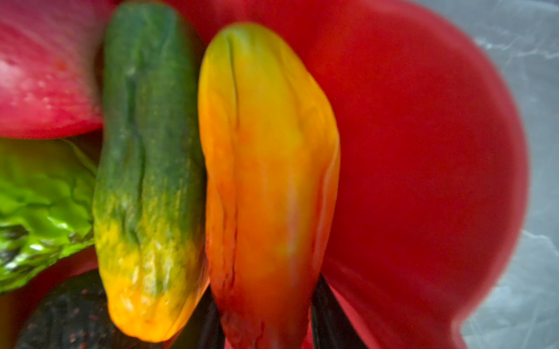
Point [95, 119] is at a depth of 2.5 inches.
Point [170, 318] is at a depth of 2.7 inches.
Point [118, 12] is at a depth of 2.3 inches.
Point [159, 240] is at a depth of 2.4 inches.
Point [70, 297] is at a depth of 3.4 inches.
Point [58, 148] is at a depth of 3.2 inches.
